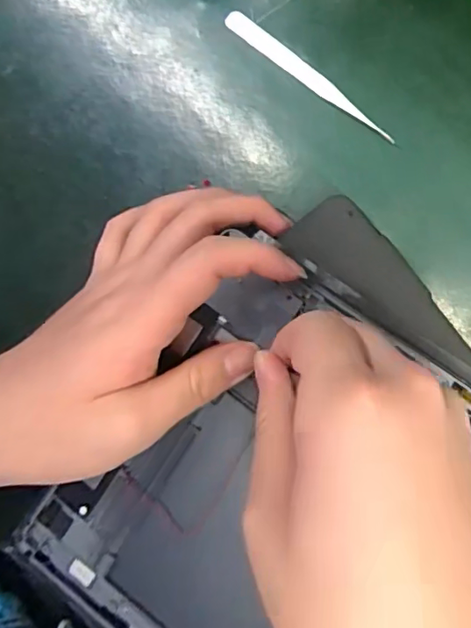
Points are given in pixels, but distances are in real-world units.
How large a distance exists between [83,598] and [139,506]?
40mm

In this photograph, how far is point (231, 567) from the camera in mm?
278

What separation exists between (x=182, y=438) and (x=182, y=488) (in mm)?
22

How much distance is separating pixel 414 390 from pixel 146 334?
0.371 feet

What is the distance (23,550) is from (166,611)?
0.067 meters

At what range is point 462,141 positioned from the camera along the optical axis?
9.23 inches

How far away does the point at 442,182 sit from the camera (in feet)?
0.784

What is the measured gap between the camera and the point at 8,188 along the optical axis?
1.048 ft

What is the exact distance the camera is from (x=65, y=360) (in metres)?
0.236

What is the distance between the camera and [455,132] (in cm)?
23.5

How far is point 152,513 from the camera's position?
0.283 meters

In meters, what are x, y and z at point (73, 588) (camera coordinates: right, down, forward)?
(-0.060, 0.105, 0.291)

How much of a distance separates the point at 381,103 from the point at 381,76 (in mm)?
16

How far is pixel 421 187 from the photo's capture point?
243 mm

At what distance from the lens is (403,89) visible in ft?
0.786

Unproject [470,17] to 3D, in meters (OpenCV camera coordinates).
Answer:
(0.121, -0.154, 0.224)

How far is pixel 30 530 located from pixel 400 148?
23.9 centimetres

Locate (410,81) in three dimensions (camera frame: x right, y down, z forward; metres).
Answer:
(0.090, -0.121, 0.238)
